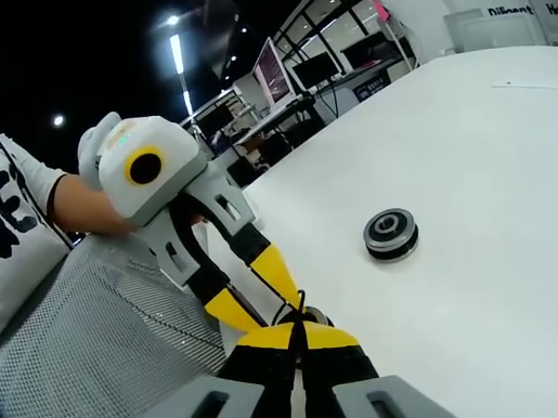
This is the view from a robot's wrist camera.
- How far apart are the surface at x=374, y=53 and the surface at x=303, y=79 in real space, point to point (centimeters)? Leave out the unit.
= 88
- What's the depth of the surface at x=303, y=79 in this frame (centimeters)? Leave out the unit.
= 233
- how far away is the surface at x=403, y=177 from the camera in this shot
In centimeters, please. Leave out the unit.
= 22
